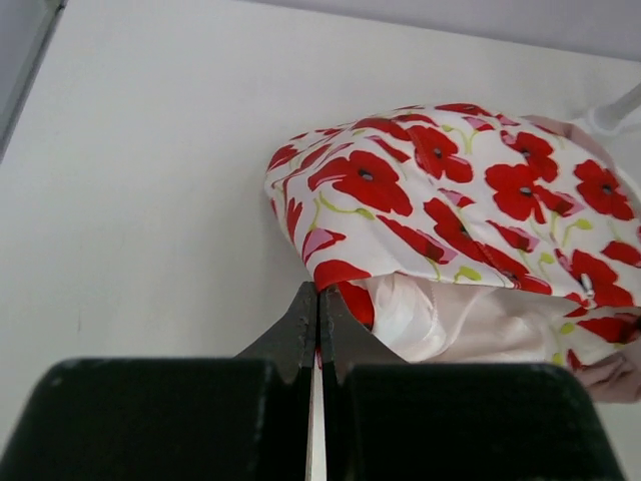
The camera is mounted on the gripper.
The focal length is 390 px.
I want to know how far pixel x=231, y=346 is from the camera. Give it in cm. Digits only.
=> 39.2
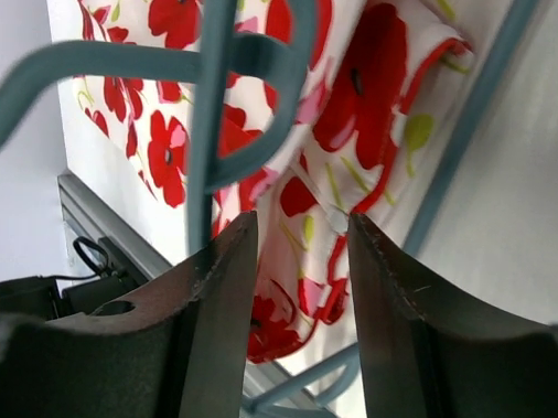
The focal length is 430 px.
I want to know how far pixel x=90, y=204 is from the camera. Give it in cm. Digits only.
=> 55.0
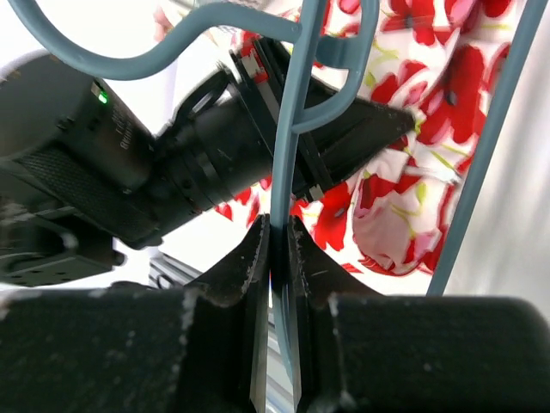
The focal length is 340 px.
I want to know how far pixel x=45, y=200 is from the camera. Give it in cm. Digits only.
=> 15.6
